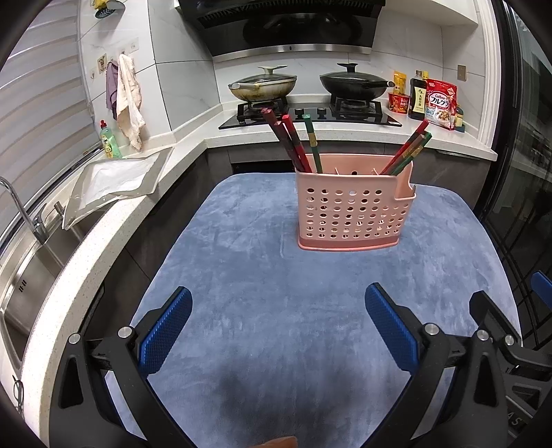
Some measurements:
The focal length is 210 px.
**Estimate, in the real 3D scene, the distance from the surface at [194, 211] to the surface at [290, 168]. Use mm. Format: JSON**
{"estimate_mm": 393}

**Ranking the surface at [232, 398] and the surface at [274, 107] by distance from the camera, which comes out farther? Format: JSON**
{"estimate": "surface at [274, 107]"}

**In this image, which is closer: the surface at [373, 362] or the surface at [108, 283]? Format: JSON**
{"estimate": "surface at [373, 362]"}

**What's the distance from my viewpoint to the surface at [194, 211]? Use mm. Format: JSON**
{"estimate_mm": 712}

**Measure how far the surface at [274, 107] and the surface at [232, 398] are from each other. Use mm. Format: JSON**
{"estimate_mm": 1039}

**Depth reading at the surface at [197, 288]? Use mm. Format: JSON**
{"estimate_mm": 311}

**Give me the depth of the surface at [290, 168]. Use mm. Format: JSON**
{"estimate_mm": 793}

